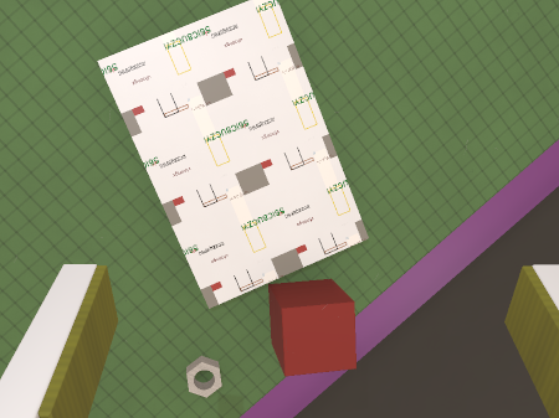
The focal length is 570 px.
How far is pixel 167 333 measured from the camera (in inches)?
17.42

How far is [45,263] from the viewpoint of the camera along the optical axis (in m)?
0.421

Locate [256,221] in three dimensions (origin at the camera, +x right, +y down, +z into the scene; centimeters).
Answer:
(-1.7, 0.9, 42.6)

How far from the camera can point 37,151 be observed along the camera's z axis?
0.411m

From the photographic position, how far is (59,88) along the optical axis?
1.338 ft

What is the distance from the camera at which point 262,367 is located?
45.9cm

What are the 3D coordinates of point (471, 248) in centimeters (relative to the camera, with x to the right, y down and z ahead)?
(37.9, 7.9, 112.9)

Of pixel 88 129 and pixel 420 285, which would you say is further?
pixel 420 285

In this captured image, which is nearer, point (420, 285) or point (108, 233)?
point (108, 233)

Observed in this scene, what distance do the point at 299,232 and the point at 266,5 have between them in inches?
6.59

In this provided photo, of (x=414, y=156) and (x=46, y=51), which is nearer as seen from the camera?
(x=46, y=51)

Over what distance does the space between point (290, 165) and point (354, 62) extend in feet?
0.313

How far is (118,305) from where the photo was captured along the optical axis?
0.434 metres

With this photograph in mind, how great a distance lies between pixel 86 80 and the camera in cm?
41.0

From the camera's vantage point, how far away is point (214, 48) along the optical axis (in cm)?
40.6

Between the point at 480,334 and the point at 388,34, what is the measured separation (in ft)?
2.111
